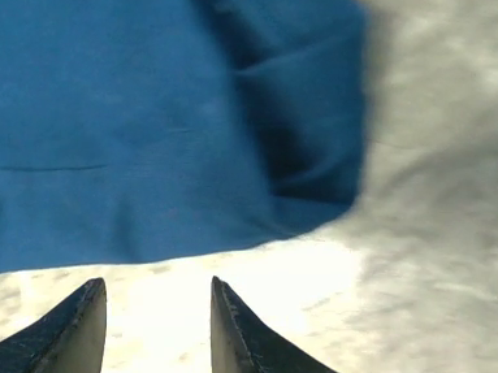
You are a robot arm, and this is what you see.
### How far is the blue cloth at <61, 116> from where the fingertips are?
0.107 meters.

